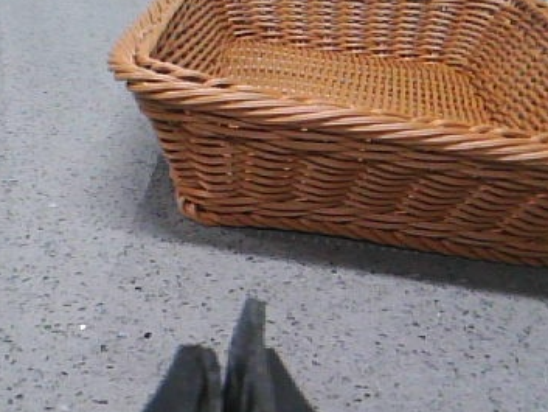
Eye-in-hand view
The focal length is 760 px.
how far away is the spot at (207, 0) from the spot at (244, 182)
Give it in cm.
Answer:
24.3
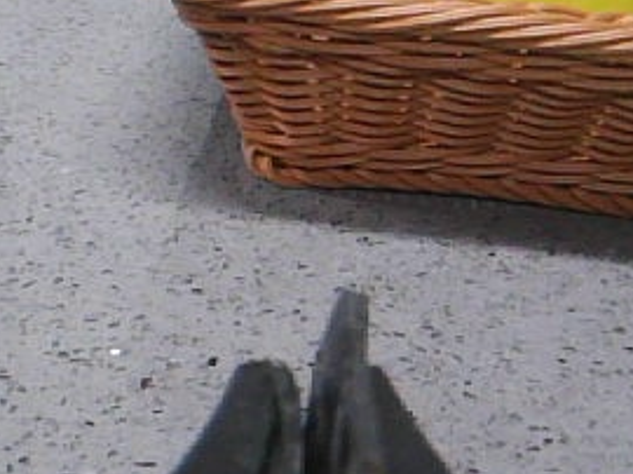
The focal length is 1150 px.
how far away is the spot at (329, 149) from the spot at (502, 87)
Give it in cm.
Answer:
5.2
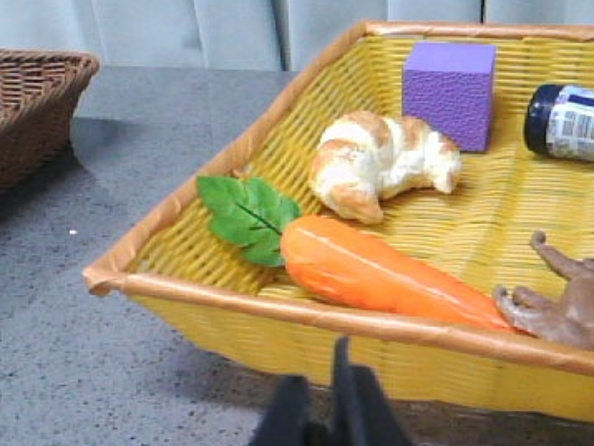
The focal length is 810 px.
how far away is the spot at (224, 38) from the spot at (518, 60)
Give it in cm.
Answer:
31.7
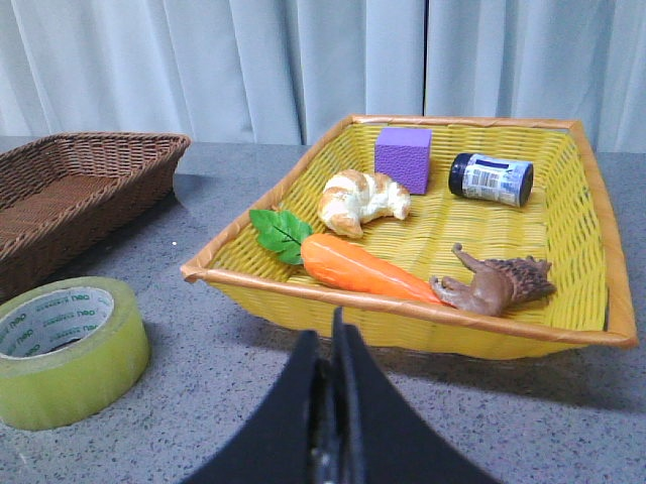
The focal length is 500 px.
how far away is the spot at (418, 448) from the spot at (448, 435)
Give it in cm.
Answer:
26.3
